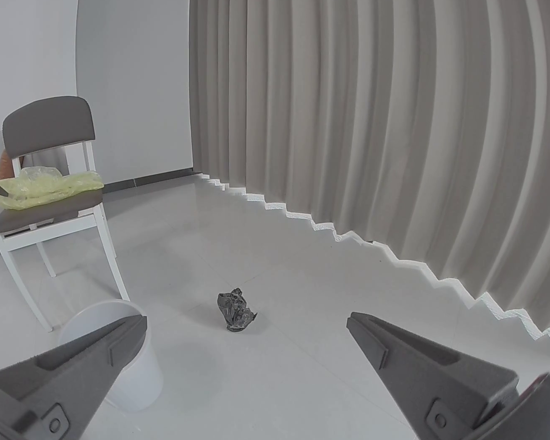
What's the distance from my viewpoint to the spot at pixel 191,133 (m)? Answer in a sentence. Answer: In camera coordinates, the spot at pixel 191,133 has a depth of 2.19 m.
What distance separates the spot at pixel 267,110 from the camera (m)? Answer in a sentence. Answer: In this image, the depth of the spot at pixel 267,110 is roughly 1.36 m.
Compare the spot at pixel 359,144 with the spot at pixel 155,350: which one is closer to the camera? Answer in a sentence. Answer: When the spot at pixel 359,144 and the spot at pixel 155,350 are compared by distance to the camera, the closer is the spot at pixel 155,350.
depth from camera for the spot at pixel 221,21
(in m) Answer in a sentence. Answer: The camera depth at the spot at pixel 221,21 is 1.35 m.
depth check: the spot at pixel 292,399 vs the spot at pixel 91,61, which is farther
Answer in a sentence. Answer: In terms of distance to the camera, between the spot at pixel 292,399 and the spot at pixel 91,61 the larger belongs to the spot at pixel 91,61.
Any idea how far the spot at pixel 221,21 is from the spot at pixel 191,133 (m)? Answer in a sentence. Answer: The estimated distance from the spot at pixel 191,133 to the spot at pixel 221,21 is 1.20 m.
